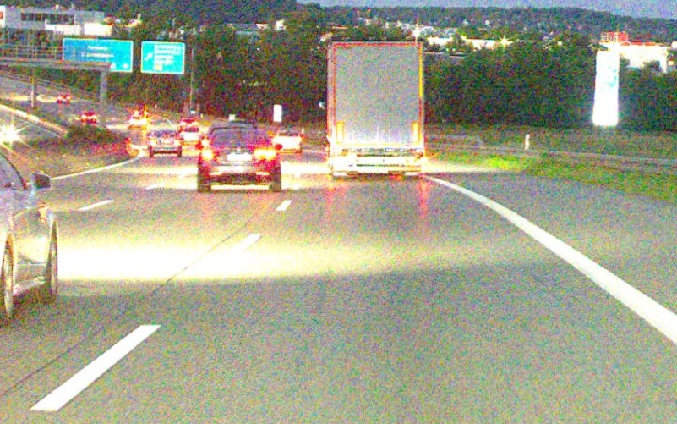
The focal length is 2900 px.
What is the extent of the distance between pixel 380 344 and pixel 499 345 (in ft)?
2.68

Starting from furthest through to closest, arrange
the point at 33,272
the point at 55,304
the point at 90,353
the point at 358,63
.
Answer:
the point at 358,63, the point at 55,304, the point at 33,272, the point at 90,353

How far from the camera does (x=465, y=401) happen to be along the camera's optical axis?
15.7 meters

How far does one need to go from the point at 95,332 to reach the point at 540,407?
5767mm

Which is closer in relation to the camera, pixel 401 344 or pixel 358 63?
pixel 401 344

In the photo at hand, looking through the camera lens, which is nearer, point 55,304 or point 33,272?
point 33,272

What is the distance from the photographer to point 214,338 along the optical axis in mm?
19769

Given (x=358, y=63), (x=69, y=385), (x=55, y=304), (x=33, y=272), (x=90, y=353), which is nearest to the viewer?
(x=69, y=385)

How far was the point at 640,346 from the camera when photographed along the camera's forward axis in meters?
19.5

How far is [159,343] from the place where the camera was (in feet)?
64.4

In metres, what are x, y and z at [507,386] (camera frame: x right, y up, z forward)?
(0.97, -1.00, 16.64)

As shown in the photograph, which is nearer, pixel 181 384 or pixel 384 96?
pixel 181 384

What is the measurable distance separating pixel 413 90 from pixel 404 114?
0.68 m

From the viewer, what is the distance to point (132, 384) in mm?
16614

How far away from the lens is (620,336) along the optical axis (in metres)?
20.4

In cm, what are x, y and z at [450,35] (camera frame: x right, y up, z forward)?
(300, 469, 7758)

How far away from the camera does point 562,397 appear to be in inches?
630

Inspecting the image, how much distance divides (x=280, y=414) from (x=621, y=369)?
3290 millimetres

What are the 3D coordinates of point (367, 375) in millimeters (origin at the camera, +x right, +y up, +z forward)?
(175, -972, 17400)

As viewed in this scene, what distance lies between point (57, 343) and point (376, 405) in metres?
4.53

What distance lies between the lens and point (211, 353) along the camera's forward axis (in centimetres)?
1886

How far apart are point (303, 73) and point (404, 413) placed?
63.1 meters

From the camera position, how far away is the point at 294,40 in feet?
256
